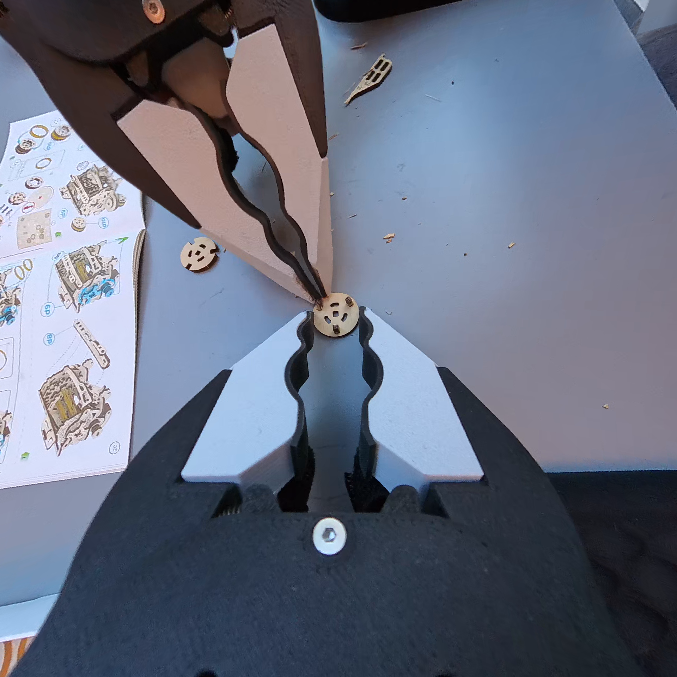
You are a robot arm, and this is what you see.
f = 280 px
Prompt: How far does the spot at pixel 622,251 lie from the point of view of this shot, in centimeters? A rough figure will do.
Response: Looks like 14 cm.

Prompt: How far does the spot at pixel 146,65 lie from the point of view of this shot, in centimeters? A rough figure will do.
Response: Looks like 9 cm.

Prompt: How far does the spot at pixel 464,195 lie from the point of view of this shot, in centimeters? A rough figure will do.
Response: Looks like 17 cm.

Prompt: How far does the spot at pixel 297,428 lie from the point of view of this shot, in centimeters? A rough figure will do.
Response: Looks like 7 cm.

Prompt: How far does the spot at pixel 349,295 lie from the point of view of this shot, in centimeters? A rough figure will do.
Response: Looks like 16 cm.

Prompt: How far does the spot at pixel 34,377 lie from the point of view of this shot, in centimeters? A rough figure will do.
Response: Looks like 17 cm.

